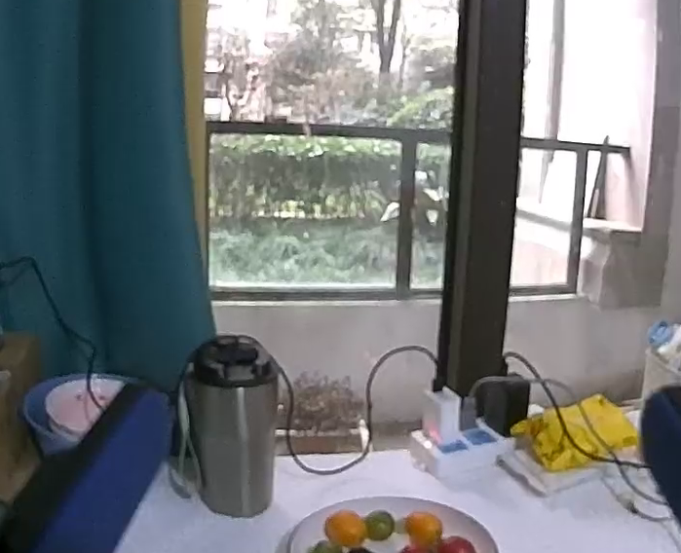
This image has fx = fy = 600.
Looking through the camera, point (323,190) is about 77 centimetres away.
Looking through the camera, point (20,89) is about 56 centimetres away.
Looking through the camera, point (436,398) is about 67 centimetres away.
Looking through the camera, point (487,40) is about 66 centimetres away.
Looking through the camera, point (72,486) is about 8 centimetres away.
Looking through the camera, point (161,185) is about 54 centimetres away.
